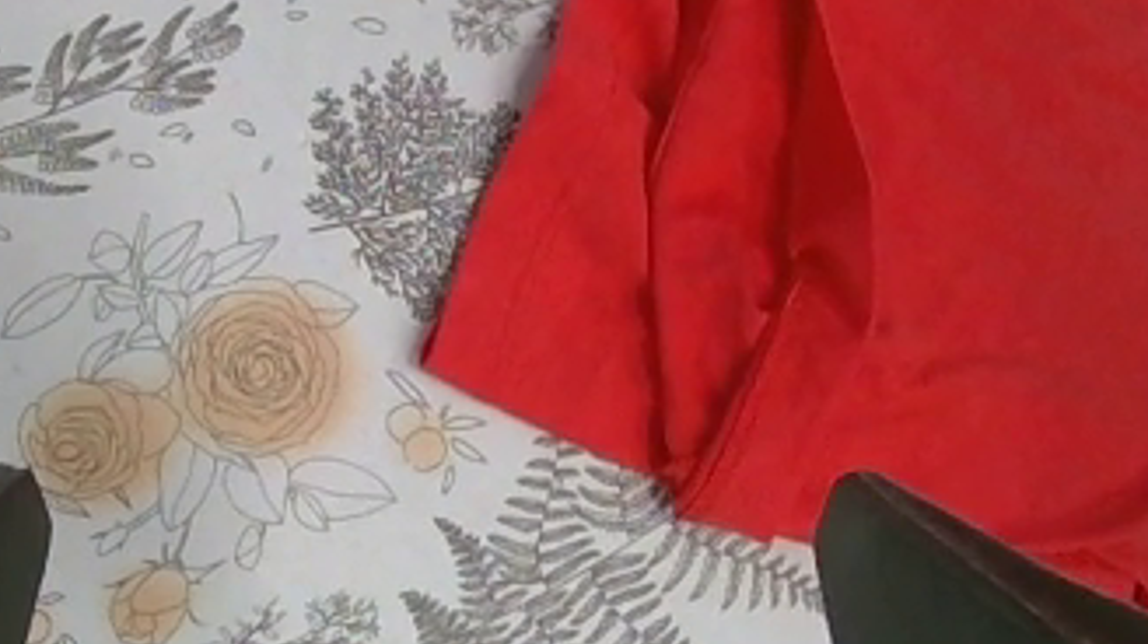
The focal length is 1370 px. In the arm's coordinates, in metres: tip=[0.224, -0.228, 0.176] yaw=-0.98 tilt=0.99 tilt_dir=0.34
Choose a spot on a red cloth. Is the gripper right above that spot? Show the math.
Red cloth: at (915, 166)
Spot straight below the gripper: (177, 453)
Gap right in the image ≈ 0.182 m
Gap up in the image ≈ 0.072 m
Image right, in the arm's axes = (cos(yaw), sin(yaw)) = (cos(-0.98), sin(-0.98)) = (0.557, -0.830)
Image up, in the arm's axes = (-sin(yaw), cos(yaw)) = (0.830, 0.557)
Move = gap right × image right + gap up × image up = 0.182 × (0.557, -0.830) + 0.072 × (0.830, 0.557) = (0.161, -0.111) m
Target = tip + move = (0.224, -0.228) + (0.161, -0.111) = (0.385, -0.339) m
Length of the move = √(0.161² + (-0.111)²) = 0.196 m
Lined up (within 0.02 m)? 0.196 ≥ 0.02, so no
